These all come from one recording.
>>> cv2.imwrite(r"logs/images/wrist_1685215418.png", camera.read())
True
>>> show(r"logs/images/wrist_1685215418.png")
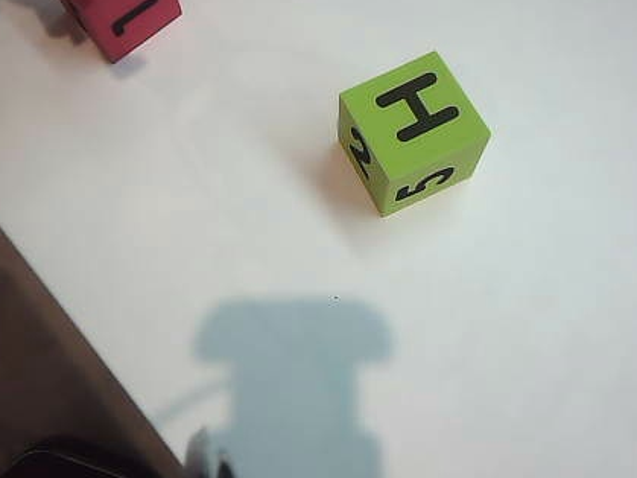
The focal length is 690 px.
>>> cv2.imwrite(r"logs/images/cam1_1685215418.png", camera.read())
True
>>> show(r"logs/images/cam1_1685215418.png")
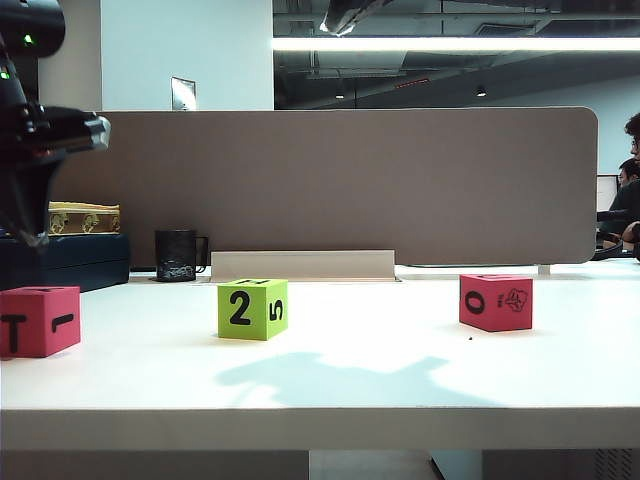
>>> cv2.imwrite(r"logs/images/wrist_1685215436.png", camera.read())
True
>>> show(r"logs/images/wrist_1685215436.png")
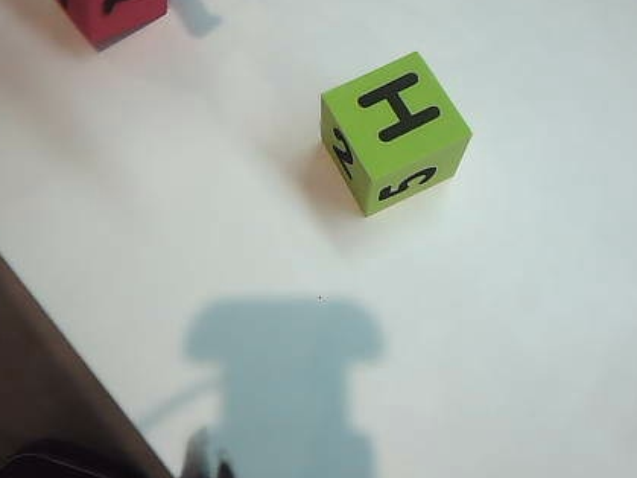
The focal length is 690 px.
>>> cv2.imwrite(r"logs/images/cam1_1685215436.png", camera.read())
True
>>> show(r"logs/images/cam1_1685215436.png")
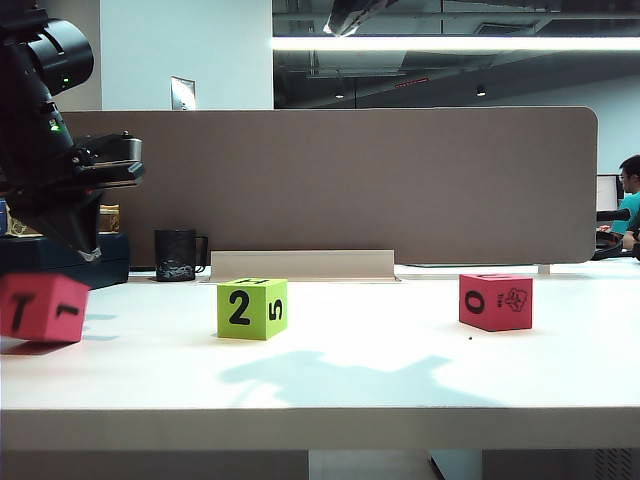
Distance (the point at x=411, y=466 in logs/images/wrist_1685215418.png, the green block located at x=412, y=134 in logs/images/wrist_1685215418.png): 0.149 m.
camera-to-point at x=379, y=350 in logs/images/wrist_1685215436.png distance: 0.335 m.
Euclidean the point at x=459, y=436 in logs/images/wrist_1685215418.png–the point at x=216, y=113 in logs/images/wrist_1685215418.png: 0.204 m.
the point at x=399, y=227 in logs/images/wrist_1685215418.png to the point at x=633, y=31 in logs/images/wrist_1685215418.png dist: 0.171 m.
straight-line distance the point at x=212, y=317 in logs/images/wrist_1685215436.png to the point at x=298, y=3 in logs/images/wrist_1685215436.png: 0.188 m.
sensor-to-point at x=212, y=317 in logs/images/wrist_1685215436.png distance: 0.340 m.
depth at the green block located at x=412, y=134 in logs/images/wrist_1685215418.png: 0.313 m.
